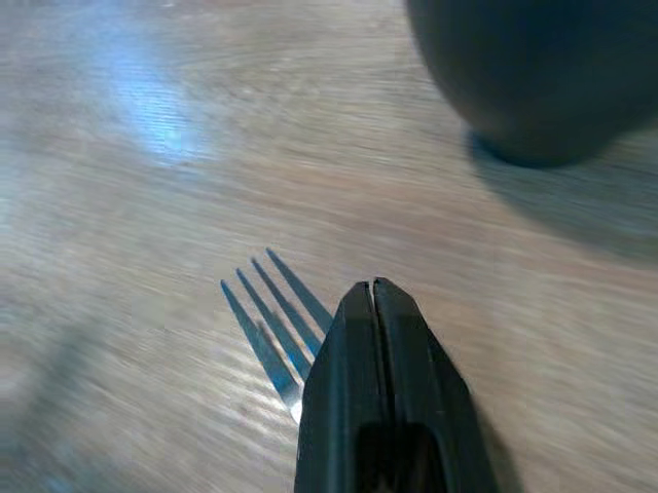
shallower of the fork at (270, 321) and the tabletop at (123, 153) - the fork
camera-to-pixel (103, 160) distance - 180 millimetres
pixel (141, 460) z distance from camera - 100 millimetres
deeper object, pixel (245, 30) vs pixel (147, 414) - pixel (245, 30)
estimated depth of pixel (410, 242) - 116 millimetres
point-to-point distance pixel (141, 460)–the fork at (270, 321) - 45 millimetres
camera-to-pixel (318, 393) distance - 70 millimetres
